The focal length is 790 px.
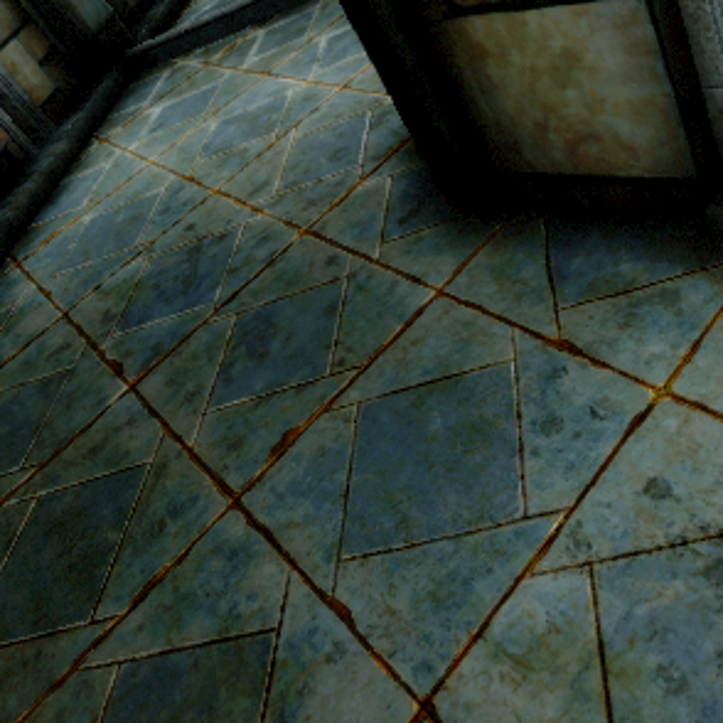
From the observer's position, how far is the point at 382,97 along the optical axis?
4030 mm

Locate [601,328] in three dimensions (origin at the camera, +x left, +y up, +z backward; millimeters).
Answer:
(-720, 107, -2297)

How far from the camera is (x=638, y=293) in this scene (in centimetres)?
231

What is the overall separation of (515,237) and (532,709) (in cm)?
153

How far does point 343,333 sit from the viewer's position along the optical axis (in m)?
2.88

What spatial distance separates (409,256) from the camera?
9.80ft

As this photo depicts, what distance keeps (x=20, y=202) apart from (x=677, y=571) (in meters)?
4.57

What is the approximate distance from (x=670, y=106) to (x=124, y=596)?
2.14 m

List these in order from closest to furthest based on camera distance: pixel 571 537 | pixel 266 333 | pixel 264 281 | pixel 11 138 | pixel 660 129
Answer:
pixel 571 537 → pixel 660 129 → pixel 266 333 → pixel 264 281 → pixel 11 138

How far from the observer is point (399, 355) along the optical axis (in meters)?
2.66

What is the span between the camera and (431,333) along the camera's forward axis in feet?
8.70

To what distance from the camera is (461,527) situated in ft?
6.98

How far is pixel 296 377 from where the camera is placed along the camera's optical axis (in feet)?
9.35

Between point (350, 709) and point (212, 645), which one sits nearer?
point (350, 709)

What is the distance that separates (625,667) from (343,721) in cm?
66

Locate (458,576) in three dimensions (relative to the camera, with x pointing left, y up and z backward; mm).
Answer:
(-252, -504, -2045)

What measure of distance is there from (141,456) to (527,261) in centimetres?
151

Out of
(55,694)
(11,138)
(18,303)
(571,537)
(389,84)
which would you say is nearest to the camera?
(571,537)

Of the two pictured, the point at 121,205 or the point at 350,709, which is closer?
the point at 350,709

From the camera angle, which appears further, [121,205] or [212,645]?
[121,205]

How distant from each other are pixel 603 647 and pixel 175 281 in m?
2.58

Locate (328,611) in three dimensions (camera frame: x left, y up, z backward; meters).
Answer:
(0.07, -0.60, -2.18)

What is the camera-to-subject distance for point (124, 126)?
5.62 meters
